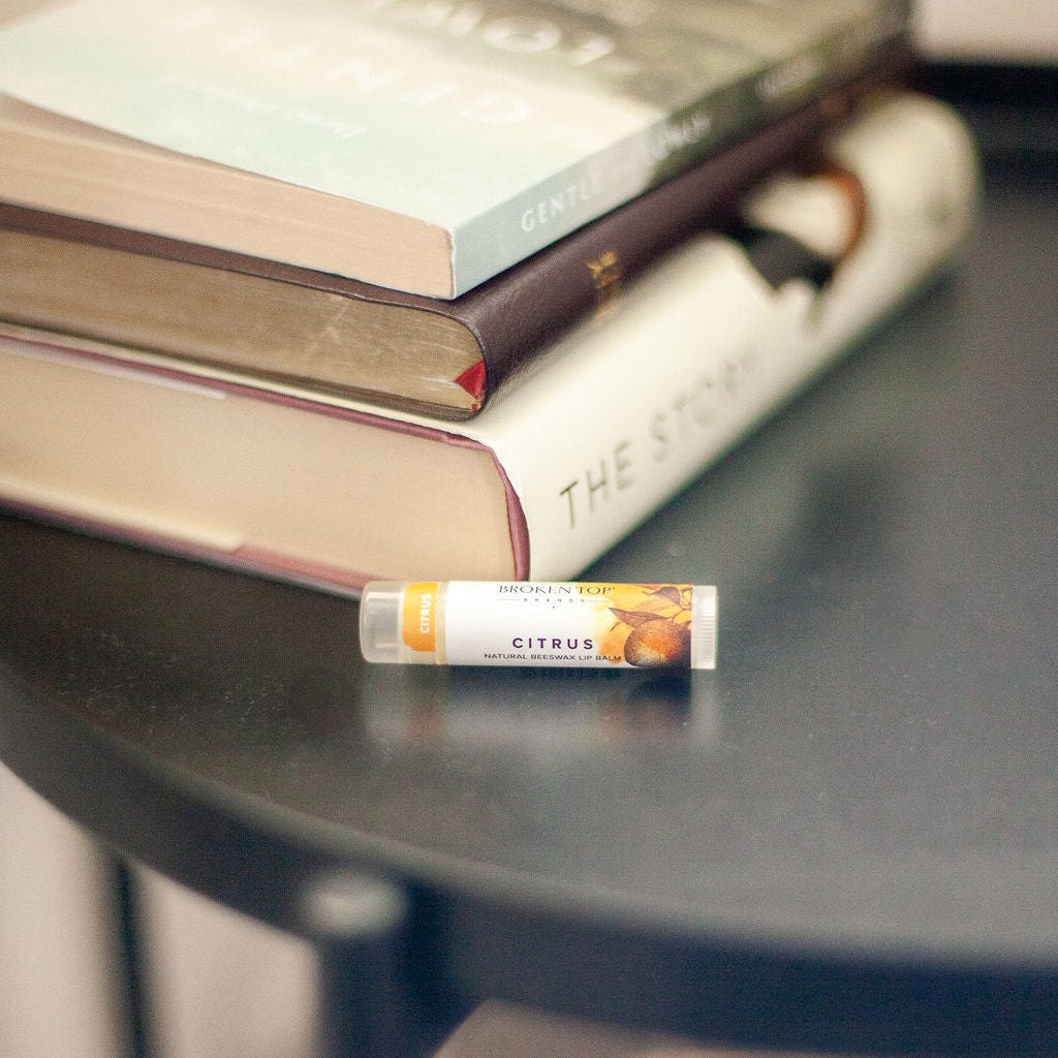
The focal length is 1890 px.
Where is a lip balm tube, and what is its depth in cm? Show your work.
Pixel: (537, 622)
Edge pixels: (360, 619), (715, 625)
Span in pixels = √((715 - 360)² + (625 - 619)²) = 355 px
Physical span ≈ 6.8 cm
Depth = focal length · physical span / span in pixels = 1890 · 6.8 / 355 = 36.2 cm
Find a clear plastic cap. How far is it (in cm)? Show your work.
Pixel: (387, 626)
Edge pixels: (370, 582), (401, 663)
Span in pixels = √((401 - 370)² + (663 - 582)²) = 87 px
Physical span ≈ 1.7 cm
Depth = focal length · physical span / span in pixels = 1890 · 1.7 / 87 = 36.9 cm
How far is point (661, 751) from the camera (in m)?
0.345
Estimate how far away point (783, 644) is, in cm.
37.7
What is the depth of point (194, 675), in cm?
36.5
